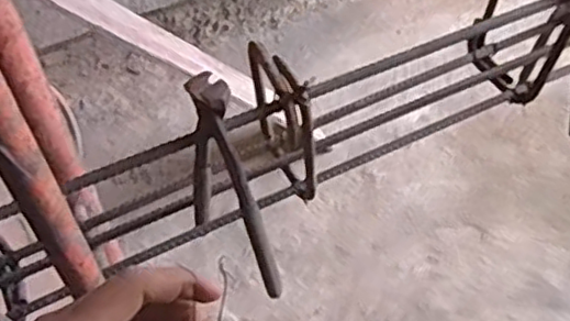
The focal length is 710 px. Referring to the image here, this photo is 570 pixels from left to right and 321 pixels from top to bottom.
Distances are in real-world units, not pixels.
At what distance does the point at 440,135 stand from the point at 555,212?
36.6 centimetres

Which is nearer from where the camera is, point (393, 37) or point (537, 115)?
point (537, 115)

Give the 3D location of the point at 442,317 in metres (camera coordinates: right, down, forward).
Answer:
(0.360, 0.358, 1.657)

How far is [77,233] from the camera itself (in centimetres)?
43.0

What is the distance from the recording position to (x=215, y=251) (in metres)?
1.773

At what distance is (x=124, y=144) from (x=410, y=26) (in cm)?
105.0

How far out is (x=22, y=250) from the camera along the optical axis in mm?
643

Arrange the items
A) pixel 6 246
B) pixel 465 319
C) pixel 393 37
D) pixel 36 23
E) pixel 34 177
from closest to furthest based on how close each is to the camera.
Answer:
pixel 34 177
pixel 6 246
pixel 465 319
pixel 36 23
pixel 393 37

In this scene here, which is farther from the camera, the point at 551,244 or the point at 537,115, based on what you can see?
the point at 537,115

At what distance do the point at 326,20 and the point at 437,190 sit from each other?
0.805 m

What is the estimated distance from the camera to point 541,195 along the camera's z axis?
189.6 centimetres

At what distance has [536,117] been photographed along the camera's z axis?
6.700 ft

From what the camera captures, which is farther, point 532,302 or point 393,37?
point 393,37

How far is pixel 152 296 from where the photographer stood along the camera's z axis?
31.9 cm

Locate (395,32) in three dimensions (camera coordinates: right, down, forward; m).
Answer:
(0.372, -0.429, 2.377)

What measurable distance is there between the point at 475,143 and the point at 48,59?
1.231 meters

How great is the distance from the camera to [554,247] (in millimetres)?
1775

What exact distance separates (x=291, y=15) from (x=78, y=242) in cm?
201.4

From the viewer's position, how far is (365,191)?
74.56 inches

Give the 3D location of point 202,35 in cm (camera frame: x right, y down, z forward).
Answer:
(-26.1, -39.5, 223.9)

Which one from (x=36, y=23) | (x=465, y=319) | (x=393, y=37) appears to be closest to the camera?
(x=465, y=319)

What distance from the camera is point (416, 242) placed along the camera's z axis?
5.906 ft

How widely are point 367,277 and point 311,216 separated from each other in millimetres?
230
